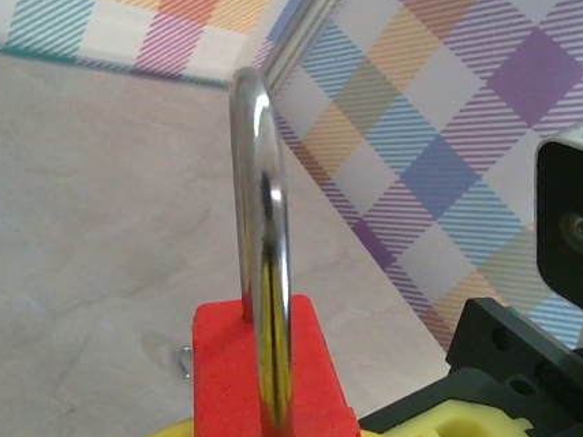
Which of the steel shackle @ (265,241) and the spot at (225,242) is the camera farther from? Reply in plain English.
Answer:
My answer is the spot at (225,242).
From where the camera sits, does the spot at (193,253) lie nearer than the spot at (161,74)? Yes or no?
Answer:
Yes.
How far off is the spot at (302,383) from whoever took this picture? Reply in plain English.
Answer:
About 0.072 meters.
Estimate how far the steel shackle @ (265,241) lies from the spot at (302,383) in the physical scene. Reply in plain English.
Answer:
Best guess: 0.025 meters.
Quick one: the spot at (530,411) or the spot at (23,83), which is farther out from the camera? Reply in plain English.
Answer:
The spot at (23,83) lies farther out.
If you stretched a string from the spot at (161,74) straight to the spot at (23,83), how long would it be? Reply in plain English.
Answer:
They're about 0.252 meters apart.
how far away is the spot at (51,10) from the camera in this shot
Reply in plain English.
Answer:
The depth is 0.636 meters.
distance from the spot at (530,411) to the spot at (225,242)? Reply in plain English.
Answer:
Looks like 0.490 meters.
